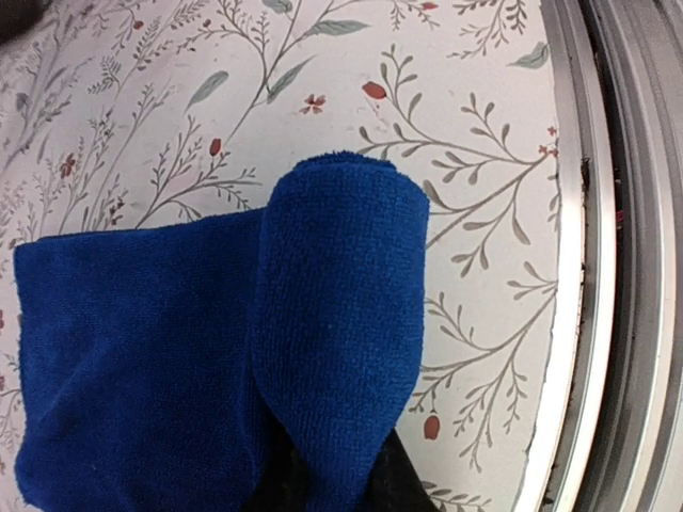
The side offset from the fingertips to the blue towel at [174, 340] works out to 60 millimeters to the left.
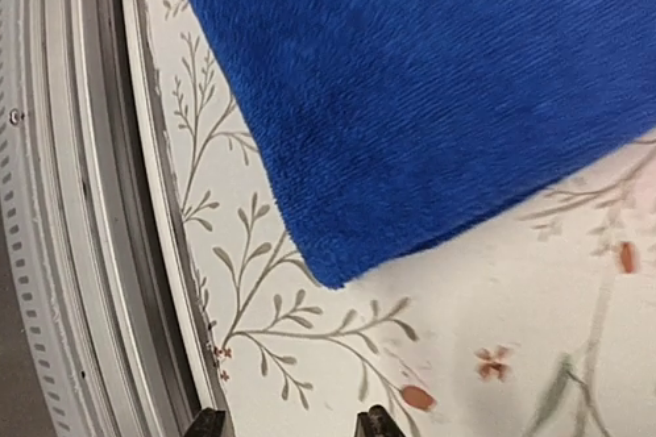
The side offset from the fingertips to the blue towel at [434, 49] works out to 35 millimeters to the right.
